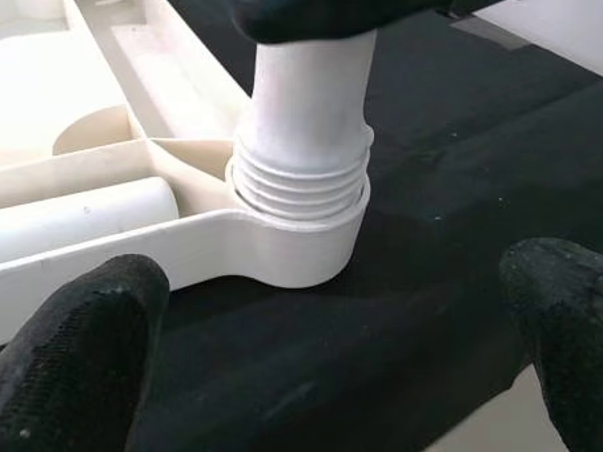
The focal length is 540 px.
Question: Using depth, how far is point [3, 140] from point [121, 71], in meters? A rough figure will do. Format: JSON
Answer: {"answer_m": 0.11}

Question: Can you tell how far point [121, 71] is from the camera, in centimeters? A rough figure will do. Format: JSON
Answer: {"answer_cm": 32}

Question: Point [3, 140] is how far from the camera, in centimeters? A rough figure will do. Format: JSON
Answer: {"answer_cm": 23}

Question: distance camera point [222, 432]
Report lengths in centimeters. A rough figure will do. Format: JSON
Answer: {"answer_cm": 18}

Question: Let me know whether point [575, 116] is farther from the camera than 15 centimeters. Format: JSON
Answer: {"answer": true}

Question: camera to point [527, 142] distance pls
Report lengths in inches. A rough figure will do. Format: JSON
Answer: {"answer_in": 12}

